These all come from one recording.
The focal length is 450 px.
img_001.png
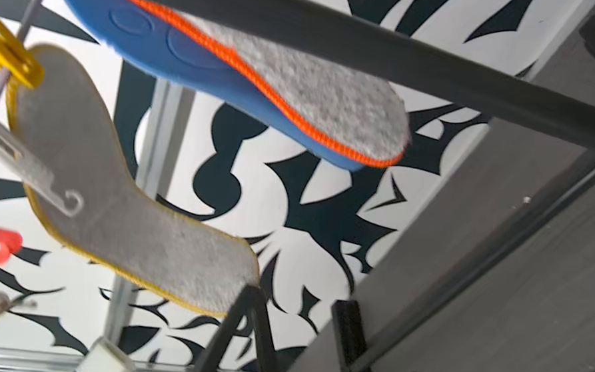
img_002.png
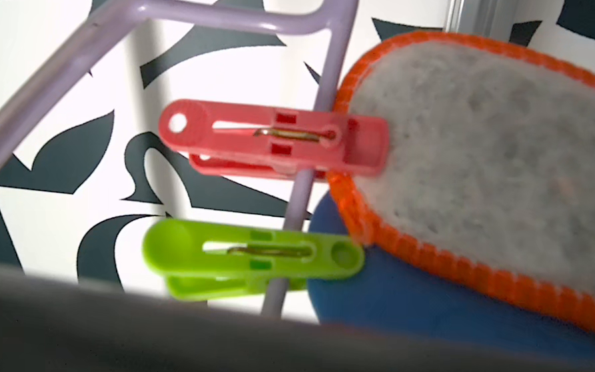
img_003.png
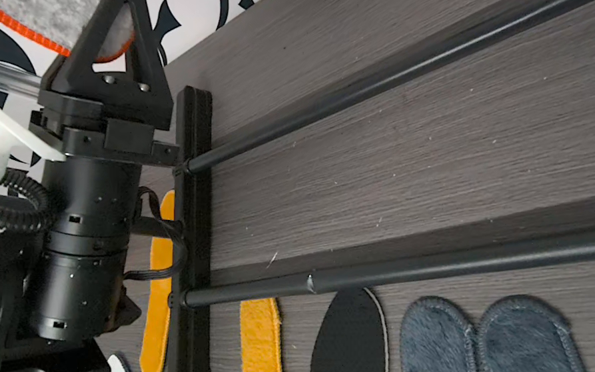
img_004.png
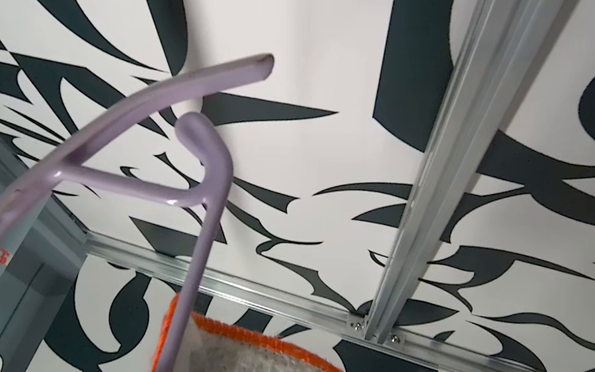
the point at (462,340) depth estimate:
69.3 centimeters.
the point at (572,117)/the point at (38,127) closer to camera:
The point at (572,117).
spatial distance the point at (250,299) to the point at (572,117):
57.8 centimeters.
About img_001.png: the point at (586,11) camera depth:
48.8 centimeters.
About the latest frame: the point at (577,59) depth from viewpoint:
25.2 centimeters.
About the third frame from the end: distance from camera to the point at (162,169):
36.7 centimeters.
